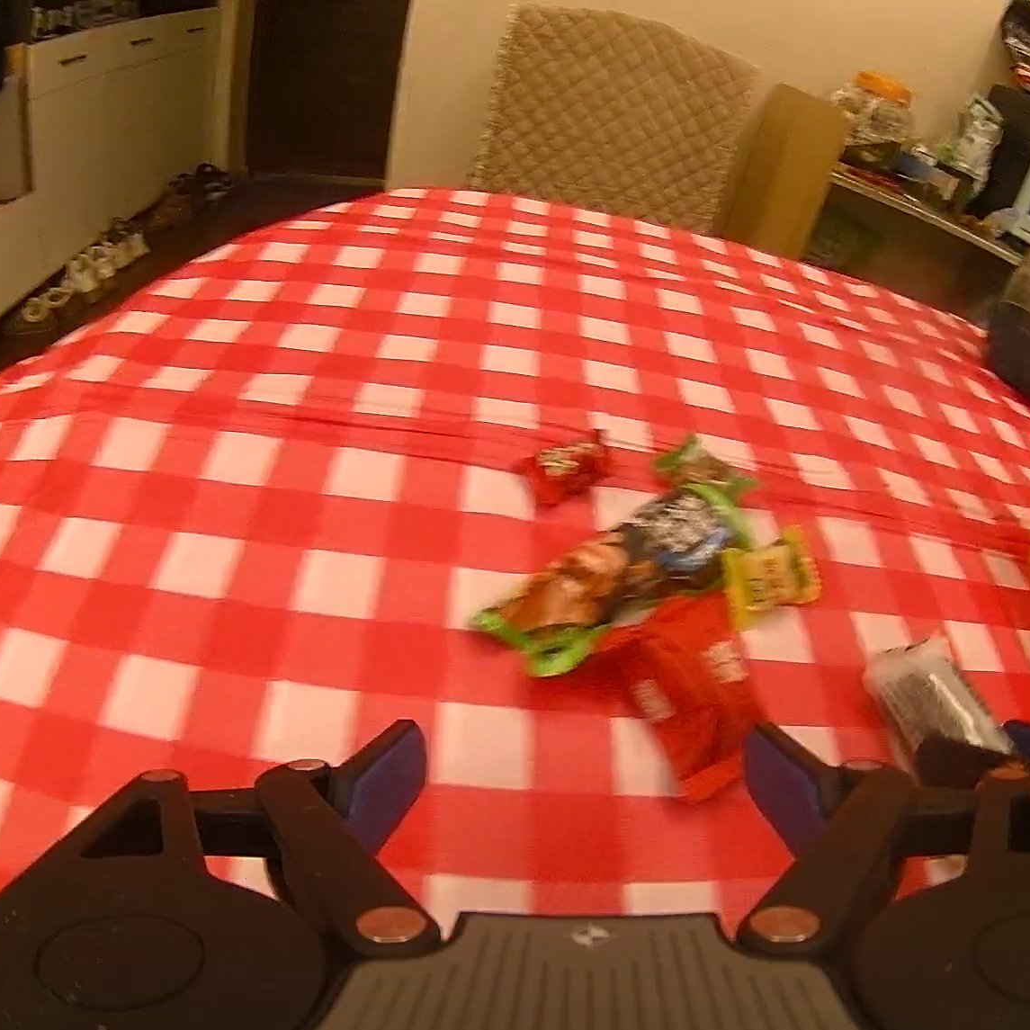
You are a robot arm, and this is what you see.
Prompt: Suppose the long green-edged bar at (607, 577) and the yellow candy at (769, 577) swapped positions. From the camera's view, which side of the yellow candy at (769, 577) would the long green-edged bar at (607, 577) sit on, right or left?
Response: right

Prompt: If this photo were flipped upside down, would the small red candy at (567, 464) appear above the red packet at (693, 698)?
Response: no

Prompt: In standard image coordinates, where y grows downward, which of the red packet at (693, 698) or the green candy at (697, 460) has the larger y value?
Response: the red packet

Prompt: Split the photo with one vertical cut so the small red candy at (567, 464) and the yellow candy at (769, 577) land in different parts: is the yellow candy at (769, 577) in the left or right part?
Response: right

